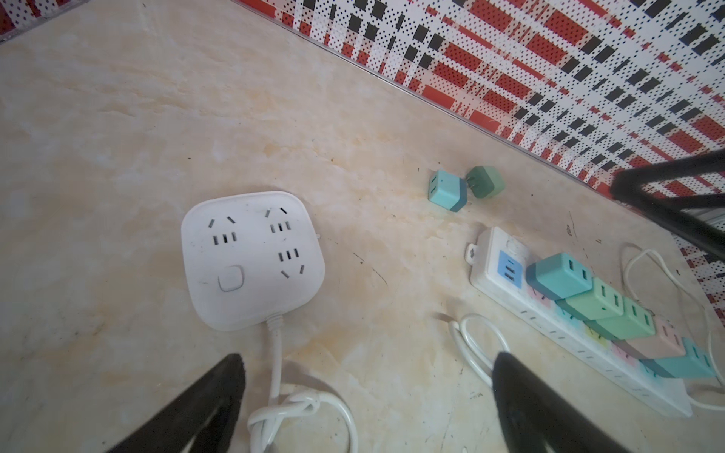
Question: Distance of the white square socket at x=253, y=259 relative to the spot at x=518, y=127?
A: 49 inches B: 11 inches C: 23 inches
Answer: C

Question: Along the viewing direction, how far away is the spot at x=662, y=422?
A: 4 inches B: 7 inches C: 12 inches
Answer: C

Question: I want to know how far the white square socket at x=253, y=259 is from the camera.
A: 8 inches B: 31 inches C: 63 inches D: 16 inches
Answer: A

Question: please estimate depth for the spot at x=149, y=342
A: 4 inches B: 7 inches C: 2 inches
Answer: B

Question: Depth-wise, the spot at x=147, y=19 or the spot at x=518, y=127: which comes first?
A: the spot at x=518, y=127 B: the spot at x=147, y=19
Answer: B

